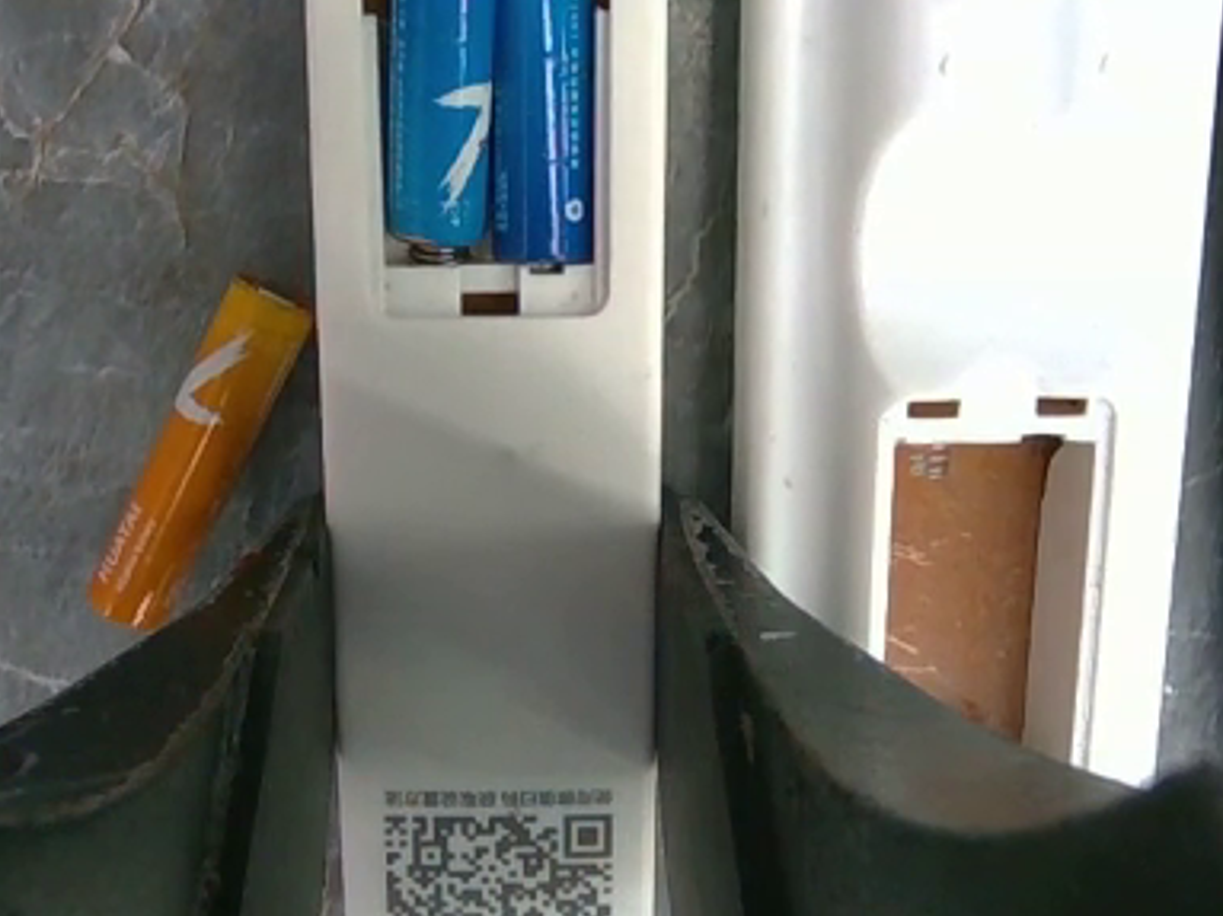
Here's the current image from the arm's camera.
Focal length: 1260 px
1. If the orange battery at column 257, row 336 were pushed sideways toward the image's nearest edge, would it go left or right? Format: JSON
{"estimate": "left"}
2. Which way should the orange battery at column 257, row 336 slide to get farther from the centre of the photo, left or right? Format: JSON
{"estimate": "left"}
